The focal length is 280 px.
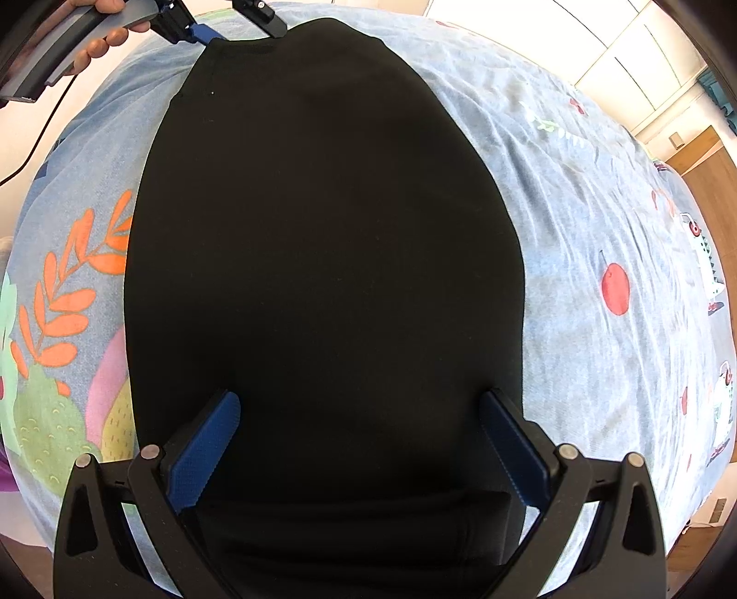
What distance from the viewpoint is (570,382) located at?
0.127m

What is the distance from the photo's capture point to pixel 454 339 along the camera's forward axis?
11.0 cm

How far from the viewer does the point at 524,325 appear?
129mm

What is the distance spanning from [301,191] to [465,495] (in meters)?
0.145

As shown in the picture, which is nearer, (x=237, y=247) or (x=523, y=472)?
(x=523, y=472)

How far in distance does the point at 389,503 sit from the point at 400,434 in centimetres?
2.9

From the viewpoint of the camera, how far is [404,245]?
0.116m

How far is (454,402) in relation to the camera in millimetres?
105

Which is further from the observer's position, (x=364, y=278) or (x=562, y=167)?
(x=562, y=167)

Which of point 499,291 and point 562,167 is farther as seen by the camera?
point 562,167

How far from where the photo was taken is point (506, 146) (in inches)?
6.55

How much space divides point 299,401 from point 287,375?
1.1 centimetres

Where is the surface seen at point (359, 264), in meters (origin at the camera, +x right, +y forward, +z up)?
(-0.001, 0.112, 0.017)

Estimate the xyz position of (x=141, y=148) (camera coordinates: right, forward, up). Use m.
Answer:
(-0.133, 0.112, 0.097)

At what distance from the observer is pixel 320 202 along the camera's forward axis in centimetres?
11.6

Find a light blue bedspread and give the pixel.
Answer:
(599, 207)

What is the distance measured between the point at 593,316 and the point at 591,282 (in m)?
0.026

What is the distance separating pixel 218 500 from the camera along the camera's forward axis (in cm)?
8.5
